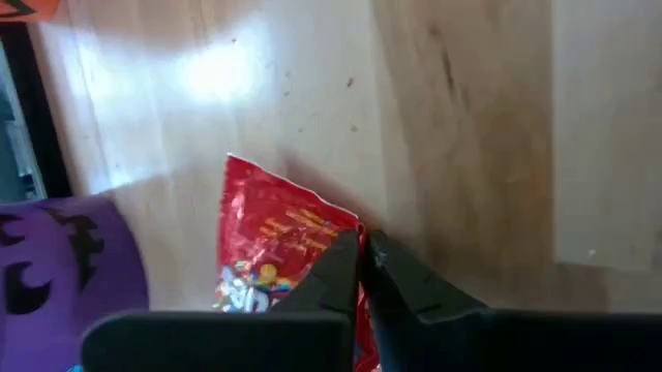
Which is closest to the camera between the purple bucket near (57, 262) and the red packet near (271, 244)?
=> Pretty sure it's the red packet.
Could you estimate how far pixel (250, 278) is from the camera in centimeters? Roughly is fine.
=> Maybe 13 cm.
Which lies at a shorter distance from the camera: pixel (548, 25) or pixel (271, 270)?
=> Pixel (548, 25) is nearer.
